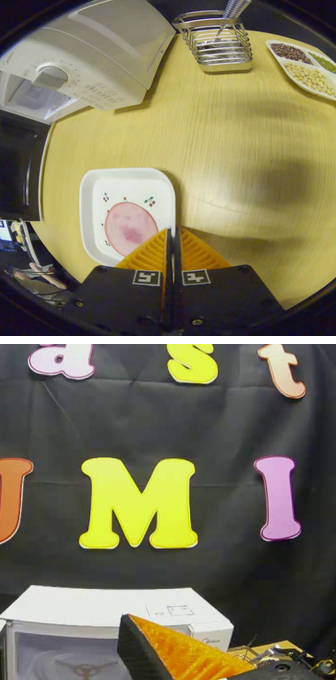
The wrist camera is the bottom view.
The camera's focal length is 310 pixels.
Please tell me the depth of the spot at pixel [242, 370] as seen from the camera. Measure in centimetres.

Roughly 97.6 cm from the viewpoint.

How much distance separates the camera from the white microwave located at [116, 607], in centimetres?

Depth: 55.0 cm.

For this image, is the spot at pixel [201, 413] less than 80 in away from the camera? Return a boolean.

true

